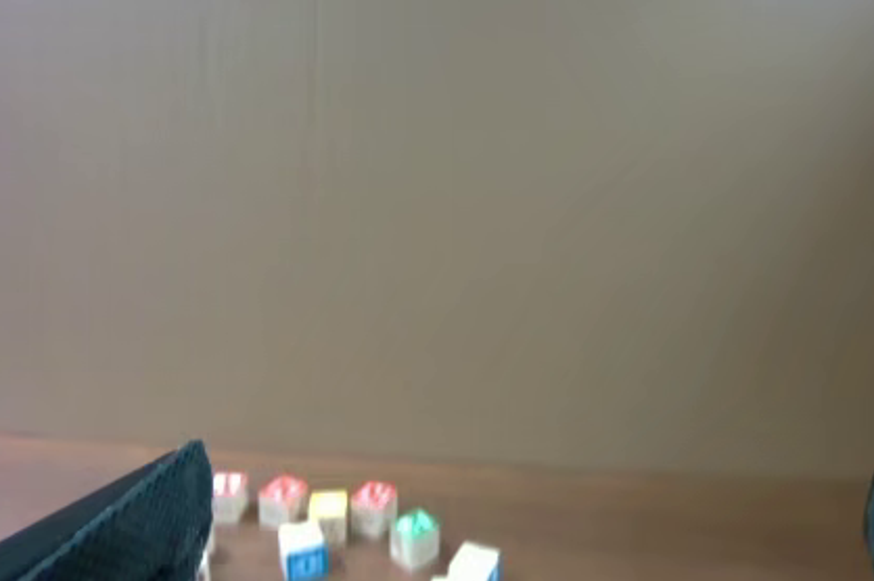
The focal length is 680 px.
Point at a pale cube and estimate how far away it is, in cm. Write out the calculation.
Pixel: (329, 502)
Opposite edges: (328, 492), (328, 544)
Size in pixels = 544 - 492 = 52 px
True size ≈ 4.1 cm
Distance from the camera = focal length · true size / size in pixels = 680 · 4.1 / 52 = 53.6 cm
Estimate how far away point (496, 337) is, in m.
0.674
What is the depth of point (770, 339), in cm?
67.1
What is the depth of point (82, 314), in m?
0.675
